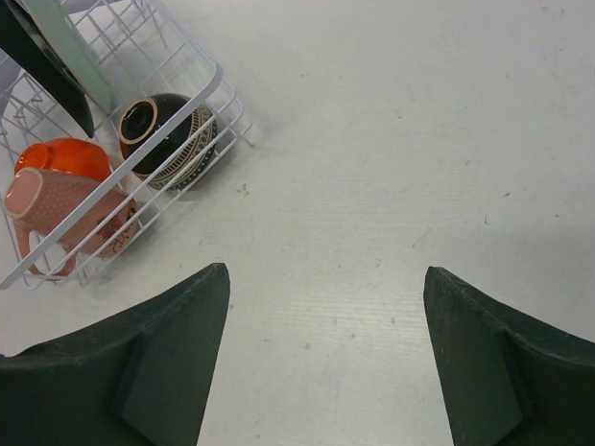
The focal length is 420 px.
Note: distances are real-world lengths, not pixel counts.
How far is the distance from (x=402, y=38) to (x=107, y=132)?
1.357 feet

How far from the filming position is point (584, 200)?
31.2 centimetres

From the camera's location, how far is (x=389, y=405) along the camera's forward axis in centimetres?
33.1

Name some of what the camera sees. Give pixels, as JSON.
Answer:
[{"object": "rack", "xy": [209, 98]}]

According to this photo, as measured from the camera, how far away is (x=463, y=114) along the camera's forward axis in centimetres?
38.2

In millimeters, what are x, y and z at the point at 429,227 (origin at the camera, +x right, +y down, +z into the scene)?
(118, 4, 362)

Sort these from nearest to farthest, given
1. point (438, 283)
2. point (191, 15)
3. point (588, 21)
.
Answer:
point (438, 283) < point (588, 21) < point (191, 15)

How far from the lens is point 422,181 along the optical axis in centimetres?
37.8

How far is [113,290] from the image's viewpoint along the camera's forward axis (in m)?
0.504

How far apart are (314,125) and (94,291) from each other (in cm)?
32.7

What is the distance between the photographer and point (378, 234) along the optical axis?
1.250 feet

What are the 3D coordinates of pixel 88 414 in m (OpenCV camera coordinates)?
(-0.032, 0.030, 0.067)

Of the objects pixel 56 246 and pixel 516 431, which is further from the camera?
pixel 56 246

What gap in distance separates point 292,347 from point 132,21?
0.575 m

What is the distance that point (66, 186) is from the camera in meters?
0.423

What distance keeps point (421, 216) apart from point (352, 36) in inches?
9.32

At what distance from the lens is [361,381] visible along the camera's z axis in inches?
13.65
